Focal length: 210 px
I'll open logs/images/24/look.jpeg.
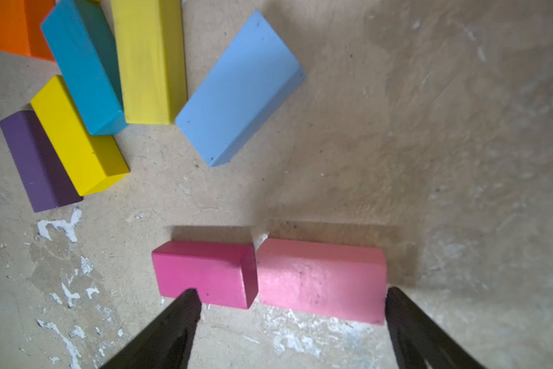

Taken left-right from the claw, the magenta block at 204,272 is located five centimetres to the left.
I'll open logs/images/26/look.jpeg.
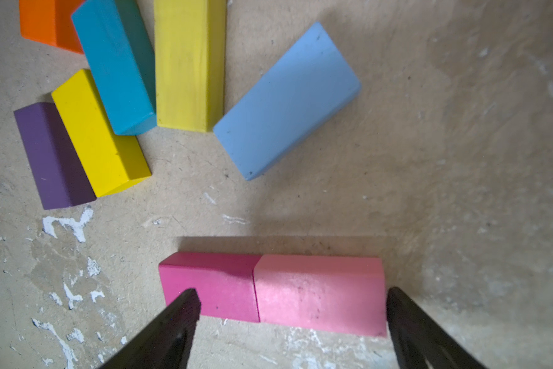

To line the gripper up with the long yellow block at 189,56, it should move five centimetres to the left and nine centimetres up.
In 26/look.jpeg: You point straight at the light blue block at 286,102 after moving zero centimetres to the left and seven centimetres up.
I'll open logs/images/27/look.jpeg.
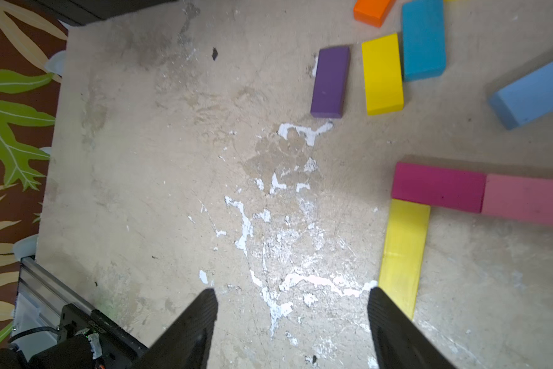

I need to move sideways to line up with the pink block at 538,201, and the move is seventeen centimetres to the right.
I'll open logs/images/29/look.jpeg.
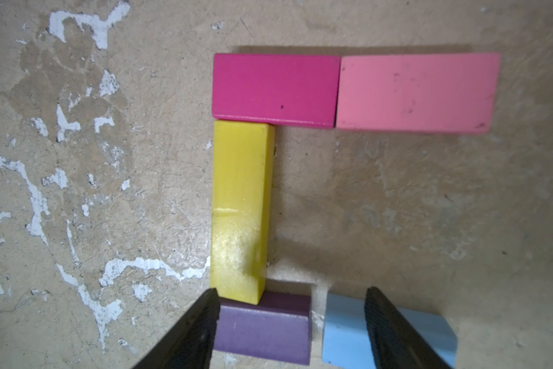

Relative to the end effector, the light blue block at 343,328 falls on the right.
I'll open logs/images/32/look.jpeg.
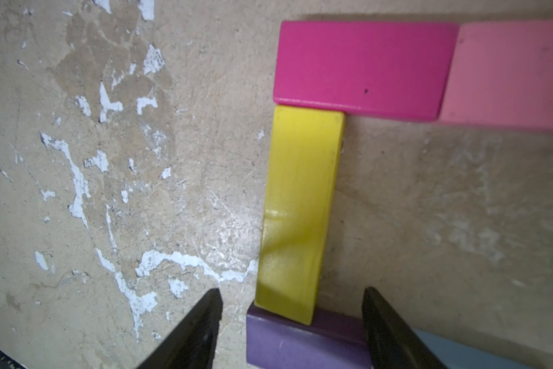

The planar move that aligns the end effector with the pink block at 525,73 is seven centimetres to the right and nine centimetres up.
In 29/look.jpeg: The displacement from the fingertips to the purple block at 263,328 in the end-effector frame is one centimetre to the left, three centimetres down and one centimetre forward.
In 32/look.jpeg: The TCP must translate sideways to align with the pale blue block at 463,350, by seven centimetres to the right.
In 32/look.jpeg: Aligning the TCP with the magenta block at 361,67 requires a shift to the right.
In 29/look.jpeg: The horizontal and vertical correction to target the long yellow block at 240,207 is three centimetres to the left and three centimetres up.
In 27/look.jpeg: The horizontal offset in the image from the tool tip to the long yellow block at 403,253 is nine centimetres to the right.
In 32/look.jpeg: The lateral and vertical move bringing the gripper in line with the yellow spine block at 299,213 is zero centimetres to the right and three centimetres up.
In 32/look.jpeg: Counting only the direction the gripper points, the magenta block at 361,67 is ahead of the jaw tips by two centimetres.
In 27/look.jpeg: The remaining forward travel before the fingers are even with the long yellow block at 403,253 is seven centimetres.
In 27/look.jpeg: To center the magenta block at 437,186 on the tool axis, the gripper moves twelve centimetres to the right and one centimetre up.
